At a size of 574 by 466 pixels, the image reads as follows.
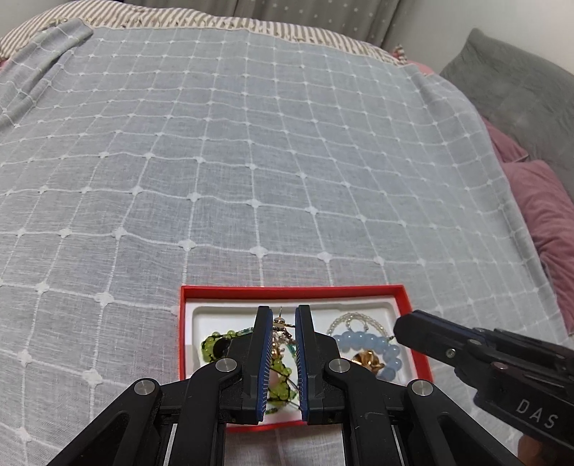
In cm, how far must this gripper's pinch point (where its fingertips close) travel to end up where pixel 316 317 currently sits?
7.1

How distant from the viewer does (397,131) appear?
57.6 centimetres

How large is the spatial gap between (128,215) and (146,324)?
0.126 meters

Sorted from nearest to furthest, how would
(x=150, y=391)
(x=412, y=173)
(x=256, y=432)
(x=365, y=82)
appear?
(x=150, y=391) < (x=256, y=432) < (x=412, y=173) < (x=365, y=82)

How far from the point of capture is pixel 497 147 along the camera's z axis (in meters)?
0.731

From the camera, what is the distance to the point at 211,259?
24.1cm

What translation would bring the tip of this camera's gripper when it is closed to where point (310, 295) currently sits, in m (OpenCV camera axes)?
(0.017, 0.006, 0.061)

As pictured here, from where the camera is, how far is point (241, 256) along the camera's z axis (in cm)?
25.4

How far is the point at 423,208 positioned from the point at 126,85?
67.9 cm

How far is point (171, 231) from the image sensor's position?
0.820 ft

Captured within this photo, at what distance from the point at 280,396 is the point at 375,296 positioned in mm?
114

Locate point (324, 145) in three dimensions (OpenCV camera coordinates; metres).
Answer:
(0.067, -0.176, 0.463)

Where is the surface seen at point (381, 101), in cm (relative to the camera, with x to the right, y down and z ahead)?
(24.6, -36.5, 59.6)

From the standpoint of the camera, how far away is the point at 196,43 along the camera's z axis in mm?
535

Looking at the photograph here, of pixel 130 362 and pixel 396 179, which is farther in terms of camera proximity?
pixel 396 179

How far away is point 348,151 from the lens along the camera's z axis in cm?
47.3

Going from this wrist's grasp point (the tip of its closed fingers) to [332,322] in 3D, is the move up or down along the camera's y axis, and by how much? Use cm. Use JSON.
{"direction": "down", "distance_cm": 2.8}

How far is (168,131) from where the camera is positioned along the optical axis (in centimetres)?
36.2

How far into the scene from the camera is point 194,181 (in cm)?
30.2

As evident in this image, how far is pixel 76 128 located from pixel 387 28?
226.7cm

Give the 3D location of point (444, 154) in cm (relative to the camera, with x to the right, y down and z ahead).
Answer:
(39.5, -21.8, 55.7)

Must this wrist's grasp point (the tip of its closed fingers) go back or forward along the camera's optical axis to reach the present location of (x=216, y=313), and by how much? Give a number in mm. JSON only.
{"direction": "forward", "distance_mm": 41}

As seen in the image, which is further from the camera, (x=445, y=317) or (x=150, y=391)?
(x=445, y=317)

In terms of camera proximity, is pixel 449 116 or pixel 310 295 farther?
pixel 449 116

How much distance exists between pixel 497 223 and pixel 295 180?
0.472 m

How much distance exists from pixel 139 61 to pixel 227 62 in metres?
0.237

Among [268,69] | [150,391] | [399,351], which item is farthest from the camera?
[268,69]
